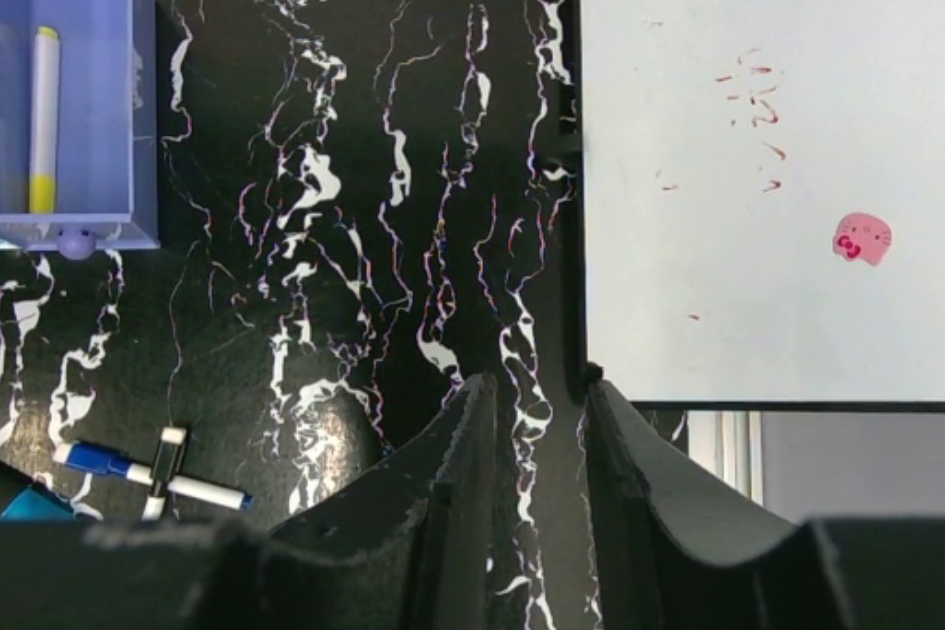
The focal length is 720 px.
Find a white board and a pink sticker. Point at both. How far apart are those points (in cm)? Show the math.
White board: pixel (920, 28), depth ≈ 36.3 cm
Pink sticker: pixel (863, 236), depth ≈ 37.2 cm
Difference across the image ≈ 10.8 cm
Depth difference = 37.2 - 36.3 = 0.9 cm
Total distance = sqrt(difference across the image^2 + depth difference^2) = sqrt(10.8^2 + 0.9^2) = 10.8 cm
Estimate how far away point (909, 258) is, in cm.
35.8
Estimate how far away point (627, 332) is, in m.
0.46
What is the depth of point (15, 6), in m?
0.42
